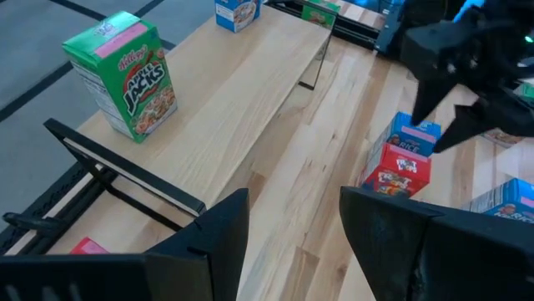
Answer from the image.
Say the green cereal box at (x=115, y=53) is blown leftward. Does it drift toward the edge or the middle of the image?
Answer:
The edge.
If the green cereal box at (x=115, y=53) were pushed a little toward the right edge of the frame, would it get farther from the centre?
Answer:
No.
